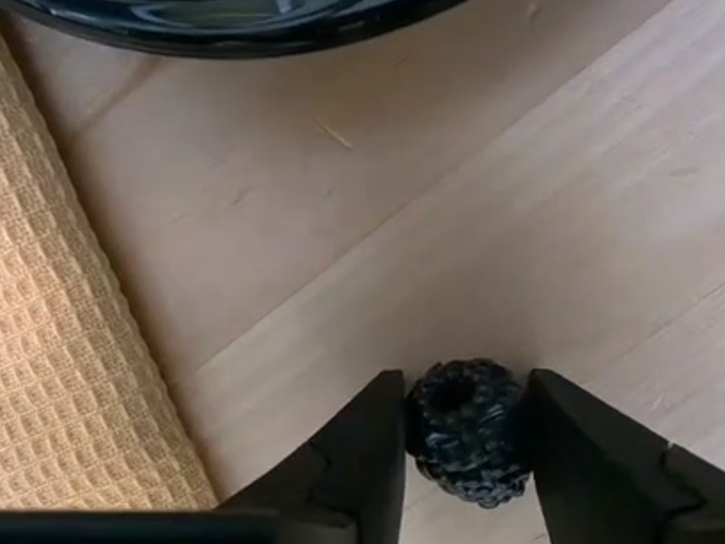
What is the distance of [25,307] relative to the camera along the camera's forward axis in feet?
0.30

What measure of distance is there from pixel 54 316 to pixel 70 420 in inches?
0.67

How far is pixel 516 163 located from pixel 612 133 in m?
0.02

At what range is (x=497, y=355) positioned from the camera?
10.1 centimetres

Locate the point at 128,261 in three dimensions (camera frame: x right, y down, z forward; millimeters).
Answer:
(-40, -2, 101)

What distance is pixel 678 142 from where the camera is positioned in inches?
3.80

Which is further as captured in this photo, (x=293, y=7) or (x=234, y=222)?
(x=234, y=222)

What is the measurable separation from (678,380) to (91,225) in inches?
4.19

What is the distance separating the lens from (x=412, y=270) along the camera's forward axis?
100 millimetres

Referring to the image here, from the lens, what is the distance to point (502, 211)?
0.324 ft

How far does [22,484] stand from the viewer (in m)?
0.10

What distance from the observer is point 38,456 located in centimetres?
9.5

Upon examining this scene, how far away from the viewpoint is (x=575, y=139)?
0.319 ft

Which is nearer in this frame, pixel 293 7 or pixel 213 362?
pixel 293 7

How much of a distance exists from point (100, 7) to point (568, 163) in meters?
0.07

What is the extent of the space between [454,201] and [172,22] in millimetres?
50

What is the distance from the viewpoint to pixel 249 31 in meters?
0.08

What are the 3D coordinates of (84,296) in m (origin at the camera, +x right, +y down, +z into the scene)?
(-0.044, 0.004, 0.093)

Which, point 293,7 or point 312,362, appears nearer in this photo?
point 293,7

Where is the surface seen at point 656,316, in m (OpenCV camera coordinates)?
(0.052, 0.008, 0.098)

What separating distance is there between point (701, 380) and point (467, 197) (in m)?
0.05
